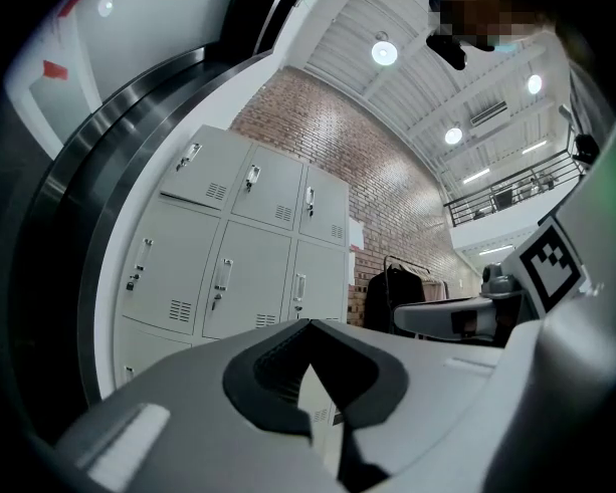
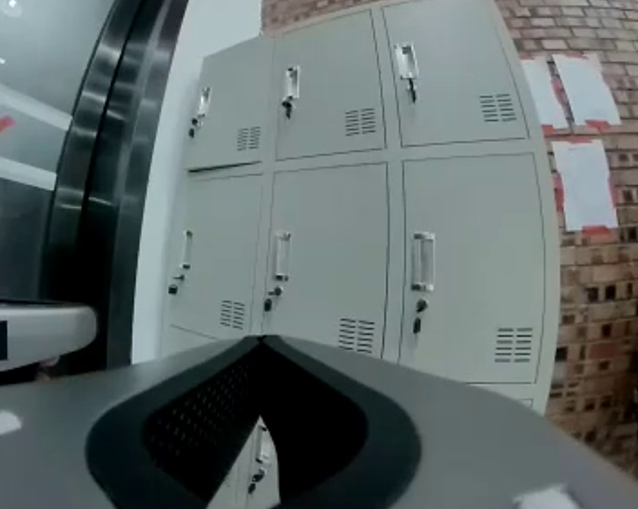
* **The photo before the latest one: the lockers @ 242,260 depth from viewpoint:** 52.5 centimeters.
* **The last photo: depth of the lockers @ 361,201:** 56.4 centimeters.
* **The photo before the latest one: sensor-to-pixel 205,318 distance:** 41.8 centimeters.
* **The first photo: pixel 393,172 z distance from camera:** 223.7 centimeters.
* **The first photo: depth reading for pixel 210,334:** 41.1 centimeters.
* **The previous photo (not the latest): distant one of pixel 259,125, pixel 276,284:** Pixel 259,125.
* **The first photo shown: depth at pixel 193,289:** 42.3 centimeters.
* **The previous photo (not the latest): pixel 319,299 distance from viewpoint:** 62.7 centimeters.
